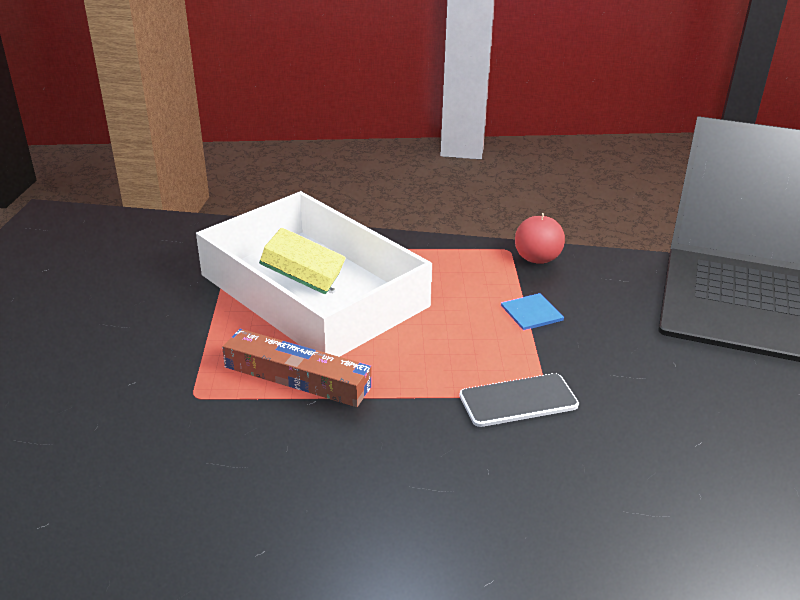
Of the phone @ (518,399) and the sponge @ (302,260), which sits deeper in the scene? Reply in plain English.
That would be the sponge.

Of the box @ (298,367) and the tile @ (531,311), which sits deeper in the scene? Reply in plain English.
That would be the tile.

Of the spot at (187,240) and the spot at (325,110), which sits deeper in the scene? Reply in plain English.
That would be the spot at (325,110).

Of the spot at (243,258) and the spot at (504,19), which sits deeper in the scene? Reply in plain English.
That would be the spot at (504,19).

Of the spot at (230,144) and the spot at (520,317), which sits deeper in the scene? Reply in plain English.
That would be the spot at (230,144).

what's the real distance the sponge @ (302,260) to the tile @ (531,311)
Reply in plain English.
34 cm or so.

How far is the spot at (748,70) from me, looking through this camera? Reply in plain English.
Somewhere near 340 cm.

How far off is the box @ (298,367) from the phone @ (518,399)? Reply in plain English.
Straight line: 28 cm.

